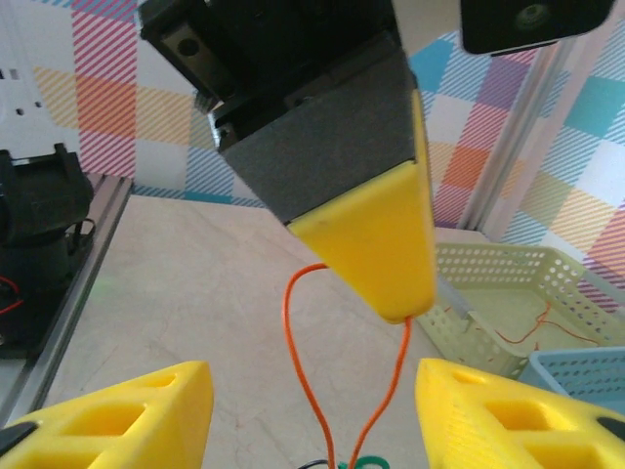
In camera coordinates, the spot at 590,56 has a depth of 26 in.
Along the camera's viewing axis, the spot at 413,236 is 4 in out.
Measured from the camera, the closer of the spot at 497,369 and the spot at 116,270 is the spot at 497,369.
